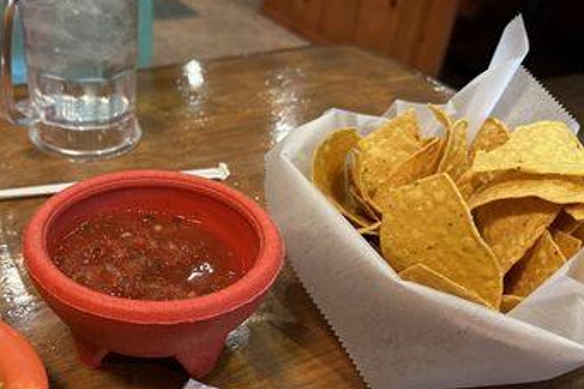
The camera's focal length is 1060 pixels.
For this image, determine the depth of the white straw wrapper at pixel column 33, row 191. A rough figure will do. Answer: 0.64 m
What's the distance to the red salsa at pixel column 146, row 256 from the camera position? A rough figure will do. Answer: 0.51 m
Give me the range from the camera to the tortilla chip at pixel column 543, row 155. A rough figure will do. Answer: 0.52 m
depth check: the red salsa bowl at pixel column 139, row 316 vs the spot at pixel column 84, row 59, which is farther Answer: The spot at pixel column 84, row 59
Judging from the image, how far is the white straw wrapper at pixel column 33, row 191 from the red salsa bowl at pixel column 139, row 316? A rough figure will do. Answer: 0.21 m
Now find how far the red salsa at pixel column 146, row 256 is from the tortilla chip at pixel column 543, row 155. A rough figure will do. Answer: 0.20 m
